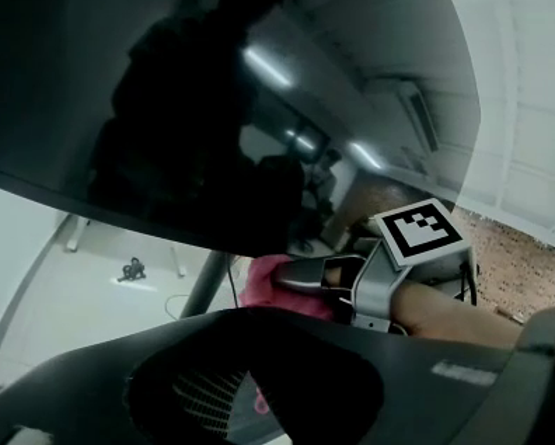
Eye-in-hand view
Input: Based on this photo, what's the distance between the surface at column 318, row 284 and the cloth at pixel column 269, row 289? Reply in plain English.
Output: Just about 6.0 centimetres.
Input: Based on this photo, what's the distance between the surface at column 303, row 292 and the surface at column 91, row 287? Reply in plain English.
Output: Just about 144.2 centimetres.
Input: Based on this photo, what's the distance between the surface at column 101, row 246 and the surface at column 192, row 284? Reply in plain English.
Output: Just about 81.4 centimetres.
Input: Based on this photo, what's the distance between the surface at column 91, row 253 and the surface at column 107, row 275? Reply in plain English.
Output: Just about 24.3 centimetres.
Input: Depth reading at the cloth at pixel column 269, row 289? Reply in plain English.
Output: Roughly 23.6 centimetres from the viewpoint.
